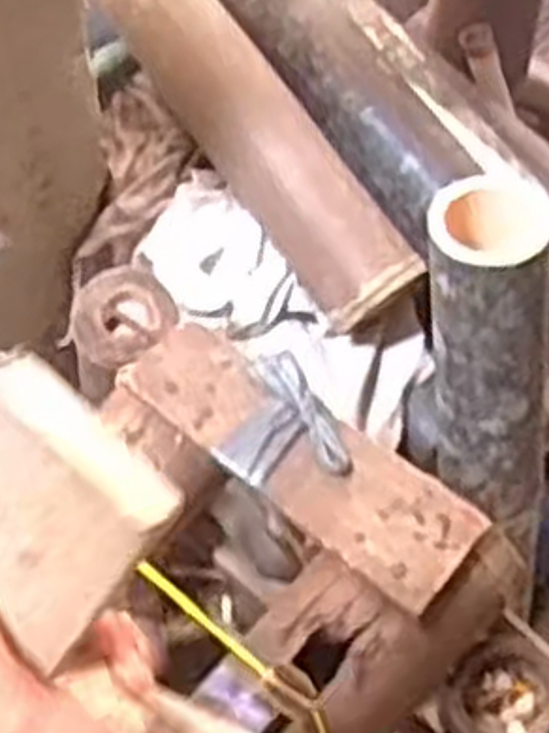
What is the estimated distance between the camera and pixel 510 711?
616mm

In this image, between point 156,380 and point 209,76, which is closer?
point 156,380

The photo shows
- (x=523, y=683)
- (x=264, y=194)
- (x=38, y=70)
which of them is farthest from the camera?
(x=264, y=194)

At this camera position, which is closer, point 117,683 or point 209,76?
point 117,683

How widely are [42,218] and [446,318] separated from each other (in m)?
0.31

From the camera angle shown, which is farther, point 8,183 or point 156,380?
point 8,183

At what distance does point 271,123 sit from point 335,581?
0.38 meters

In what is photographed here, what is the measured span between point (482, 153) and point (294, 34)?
158mm

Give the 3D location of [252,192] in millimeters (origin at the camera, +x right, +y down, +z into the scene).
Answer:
(-15, -119, 869)

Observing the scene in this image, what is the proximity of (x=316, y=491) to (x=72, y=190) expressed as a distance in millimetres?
367

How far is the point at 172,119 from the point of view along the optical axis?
0.92m

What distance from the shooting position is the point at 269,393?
0.62 meters

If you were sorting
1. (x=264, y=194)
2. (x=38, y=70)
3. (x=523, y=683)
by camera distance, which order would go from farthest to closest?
(x=264, y=194) > (x=38, y=70) > (x=523, y=683)

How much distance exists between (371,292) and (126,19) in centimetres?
26.2

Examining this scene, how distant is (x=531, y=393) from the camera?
2.471 feet

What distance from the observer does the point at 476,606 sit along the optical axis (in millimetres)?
594

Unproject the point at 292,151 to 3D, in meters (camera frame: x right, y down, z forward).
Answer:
(0.012, -0.145, 0.856)

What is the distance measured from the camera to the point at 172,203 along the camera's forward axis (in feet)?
2.91

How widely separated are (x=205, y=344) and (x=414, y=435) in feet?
0.93

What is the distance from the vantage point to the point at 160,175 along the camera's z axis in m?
0.91

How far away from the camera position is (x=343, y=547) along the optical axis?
587 millimetres

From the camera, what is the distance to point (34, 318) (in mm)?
910

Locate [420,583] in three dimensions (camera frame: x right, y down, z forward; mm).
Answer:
(63, 93, 573)
